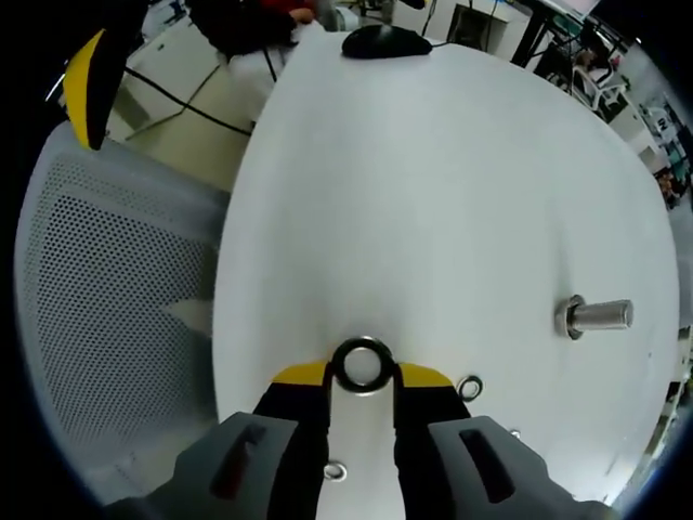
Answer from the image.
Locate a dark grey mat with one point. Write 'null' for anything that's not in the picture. null
What's the depth of point (182, 384) in this frame? About 4.8 inches
Locate a large washer and estimate the distance from the camera (inches). Write 'null' for anything that's not in the picture. (363, 365), 4.8 inches
